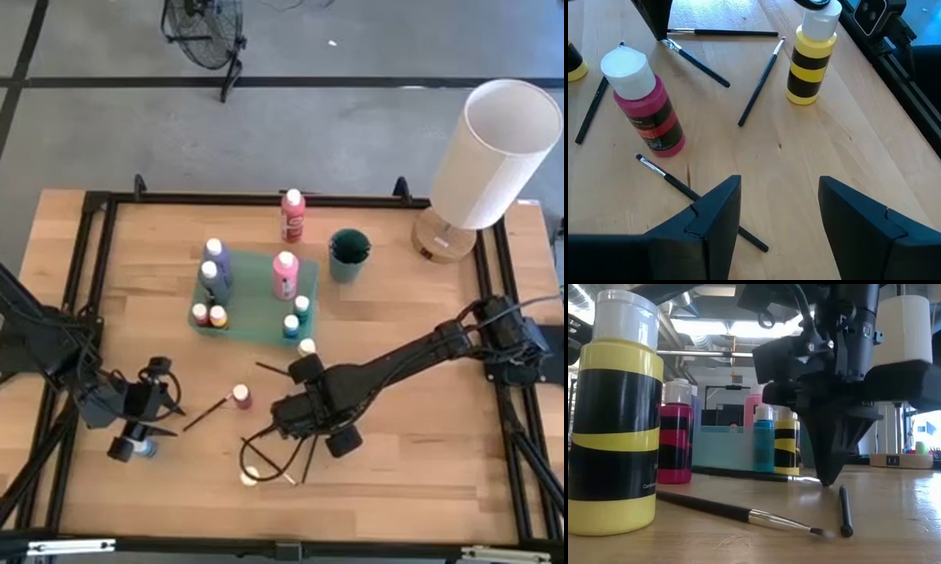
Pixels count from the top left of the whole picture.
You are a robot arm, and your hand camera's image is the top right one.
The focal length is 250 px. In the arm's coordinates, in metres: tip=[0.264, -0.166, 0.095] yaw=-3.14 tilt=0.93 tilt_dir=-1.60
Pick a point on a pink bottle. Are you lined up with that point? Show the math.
Pink bottle: at (645, 105)
Where the gripper would land if it went straight down: (763, 239)
Gap right in the picture ≈ -0.084 m
Gap up in the picture ≈ 0.069 m
Picture right, in the arm's axes = (cos(yaw), sin(yaw)) = (cos(-3.14), sin(-3.14)) = (-1.000, -0.002)
Picture up, in the arm's axes = (-sin(yaw), cos(yaw)) = (0.002, -1.000)
Move = gap right × picture right + gap up × picture up = -0.084 × (-1.000, -0.002) + 0.069 × (0.002, -1.000) = (0.084, -0.069) m
Goal = tip + move = (0.264, -0.166) + (0.084, -0.069) = (0.348, -0.235) m
Length of the move = √(0.084² + (-0.069)²) = 0.109 m
Lined up (within 0.02 m)? 0.109 ≥ 0.02, so no
